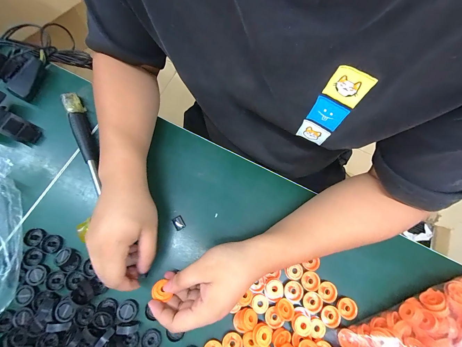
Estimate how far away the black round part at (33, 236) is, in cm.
32.9
